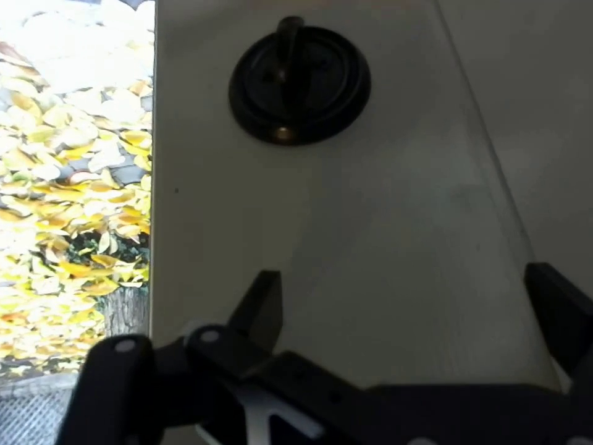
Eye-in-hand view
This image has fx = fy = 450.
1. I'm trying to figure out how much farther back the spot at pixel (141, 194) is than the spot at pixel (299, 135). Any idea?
approx. 2361 mm
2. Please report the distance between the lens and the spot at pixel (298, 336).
approx. 163 mm
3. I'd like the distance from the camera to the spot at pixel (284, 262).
approx. 176 mm
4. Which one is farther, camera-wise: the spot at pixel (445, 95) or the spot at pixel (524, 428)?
the spot at pixel (445, 95)
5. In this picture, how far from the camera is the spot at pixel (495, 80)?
approx. 213 mm
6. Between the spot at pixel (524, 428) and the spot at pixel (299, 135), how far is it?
approx. 143 mm
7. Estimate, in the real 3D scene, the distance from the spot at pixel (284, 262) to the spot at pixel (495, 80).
approx. 135 mm
